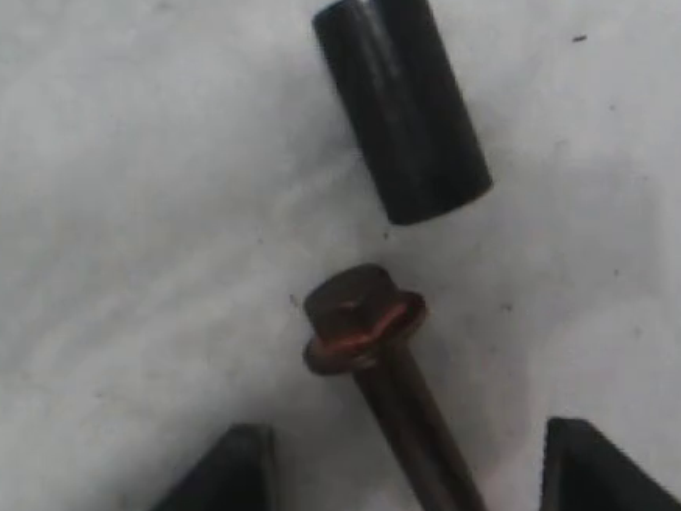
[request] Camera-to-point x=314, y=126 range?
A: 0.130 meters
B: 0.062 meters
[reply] A
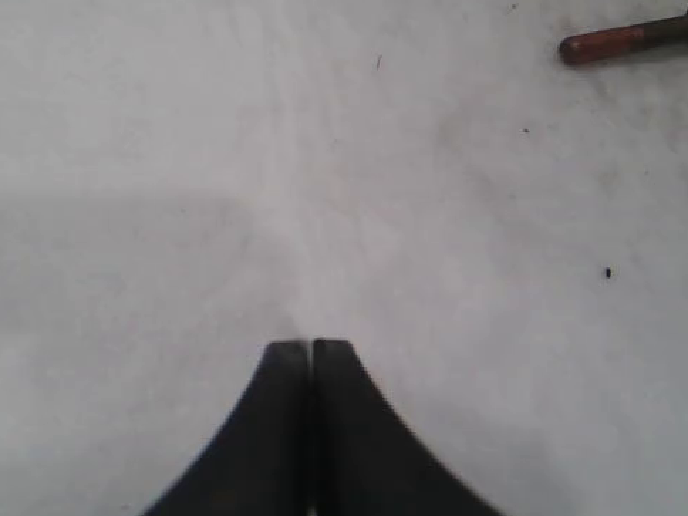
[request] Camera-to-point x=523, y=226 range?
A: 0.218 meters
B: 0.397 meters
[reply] A
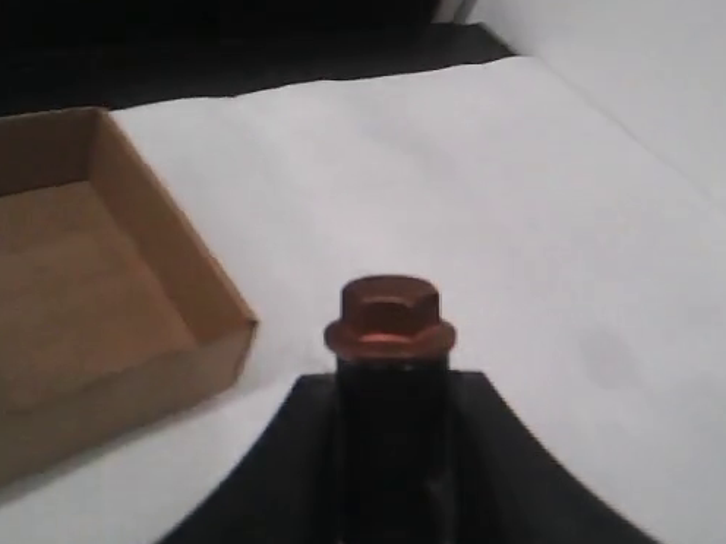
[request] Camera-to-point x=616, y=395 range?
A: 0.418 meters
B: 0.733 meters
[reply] A
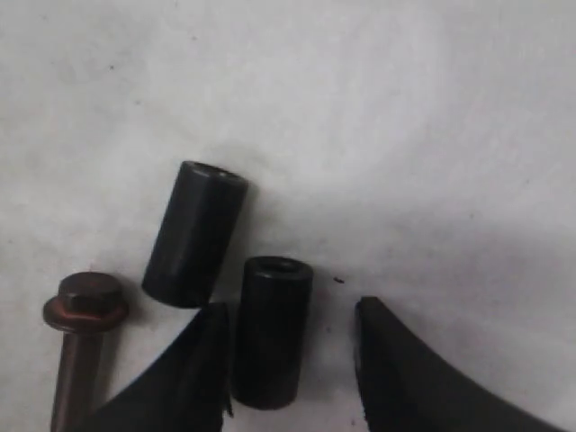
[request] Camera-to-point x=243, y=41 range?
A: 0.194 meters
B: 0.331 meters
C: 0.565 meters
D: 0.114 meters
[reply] D
